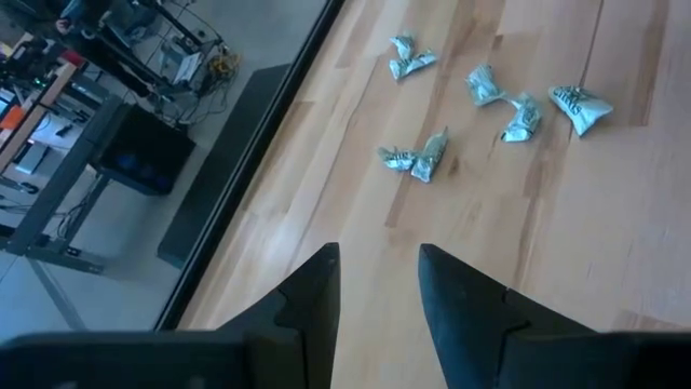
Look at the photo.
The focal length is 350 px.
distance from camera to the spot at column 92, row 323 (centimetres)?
The depth is 231.2 cm.
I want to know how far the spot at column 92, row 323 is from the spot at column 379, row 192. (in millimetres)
Somewhere around 2763 mm.
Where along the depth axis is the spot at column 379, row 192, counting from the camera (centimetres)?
Roughly 34.2 cm.
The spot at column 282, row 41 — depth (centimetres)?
The camera is 261.0 cm from the spot at column 282, row 41.
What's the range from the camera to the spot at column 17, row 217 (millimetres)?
2519 mm.
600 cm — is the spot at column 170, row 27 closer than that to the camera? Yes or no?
Yes.
